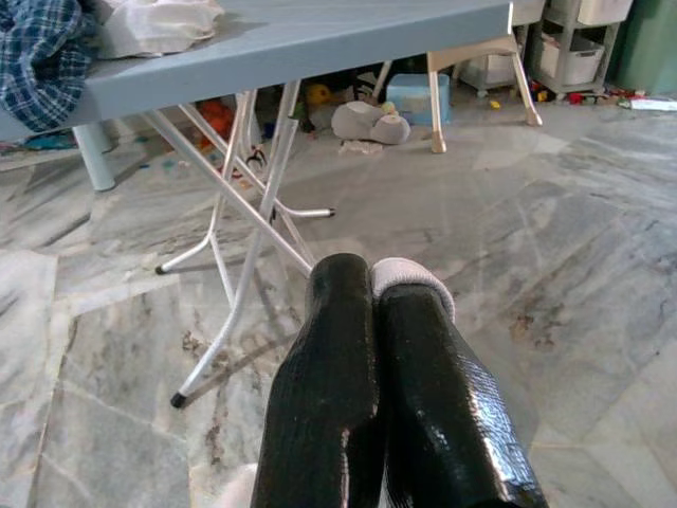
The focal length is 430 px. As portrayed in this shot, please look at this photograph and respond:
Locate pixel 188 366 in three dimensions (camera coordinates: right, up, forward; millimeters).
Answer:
(-388, -274, 1082)

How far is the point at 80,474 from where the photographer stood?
90.3cm

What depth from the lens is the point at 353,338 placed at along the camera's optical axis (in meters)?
0.066

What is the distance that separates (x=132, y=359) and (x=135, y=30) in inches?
34.27

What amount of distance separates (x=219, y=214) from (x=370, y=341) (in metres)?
1.233

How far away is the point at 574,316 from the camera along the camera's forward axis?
3.632 ft

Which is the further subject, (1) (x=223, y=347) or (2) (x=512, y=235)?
(2) (x=512, y=235)

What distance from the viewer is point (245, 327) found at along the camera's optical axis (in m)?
1.166

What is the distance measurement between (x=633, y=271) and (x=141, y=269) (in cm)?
148.3

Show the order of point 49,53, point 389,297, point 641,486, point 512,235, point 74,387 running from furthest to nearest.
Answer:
point 512,235 → point 74,387 → point 641,486 → point 49,53 → point 389,297

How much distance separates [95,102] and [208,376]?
754 millimetres

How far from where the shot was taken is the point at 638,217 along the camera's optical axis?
1414mm

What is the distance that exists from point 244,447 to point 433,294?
947mm

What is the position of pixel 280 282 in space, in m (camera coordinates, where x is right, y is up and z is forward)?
(-0.188, -0.075, 1.292)

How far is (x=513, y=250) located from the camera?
1.318m

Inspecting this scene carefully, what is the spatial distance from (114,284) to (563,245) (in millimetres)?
1394

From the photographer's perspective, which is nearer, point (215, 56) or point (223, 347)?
point (215, 56)

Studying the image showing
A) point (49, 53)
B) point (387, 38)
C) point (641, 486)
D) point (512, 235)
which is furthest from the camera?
point (512, 235)

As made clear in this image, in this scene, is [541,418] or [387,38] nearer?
[387,38]

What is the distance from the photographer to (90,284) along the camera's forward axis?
1.361 m

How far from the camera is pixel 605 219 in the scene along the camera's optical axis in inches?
55.60

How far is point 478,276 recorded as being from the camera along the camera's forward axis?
4.057 feet

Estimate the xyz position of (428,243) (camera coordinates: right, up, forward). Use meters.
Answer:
(0.268, 0.041, 1.368)
